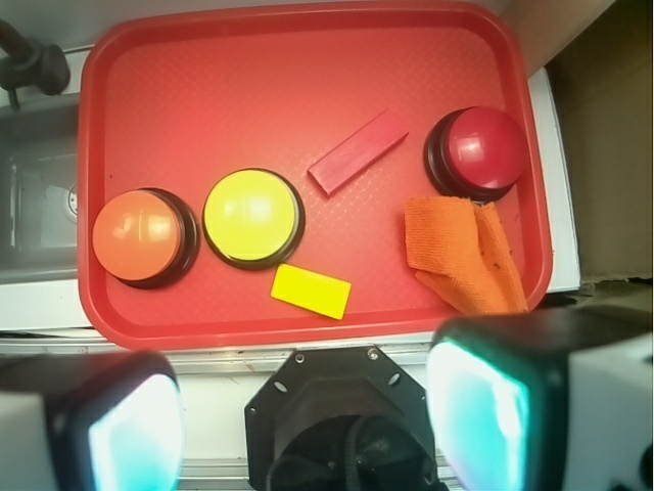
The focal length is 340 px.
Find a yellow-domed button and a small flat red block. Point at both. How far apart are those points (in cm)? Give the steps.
Yellow-domed button: at (250, 217), depth ~ 28.0 cm
Small flat red block: at (358, 151), depth ~ 29.6 cm
Difference in the image plane ~ 10.9 cm
Depth difference = 29.6 - 28.0 = 1.6 cm
Total distance = sqrt(difference in the image plane**2 + depth difference**2) = sqrt(10.9**2 + 1.6**2) = 11.0 cm
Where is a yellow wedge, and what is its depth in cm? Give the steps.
Location: (312, 292)
Edges: (274, 280), (347, 302)
Apparent size = sqrt((347 - 274)**2 + (302 - 280)**2) = 76 px
Actual size ~ 6.7 cm
Depth = focal length * actual size / apparent size = 340 * 6.7 / 76 = 30.0 cm
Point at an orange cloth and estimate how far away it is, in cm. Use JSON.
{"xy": [461, 255], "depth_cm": 25.4}
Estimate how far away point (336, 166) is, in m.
0.30
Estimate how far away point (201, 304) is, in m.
0.30
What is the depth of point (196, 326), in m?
0.30
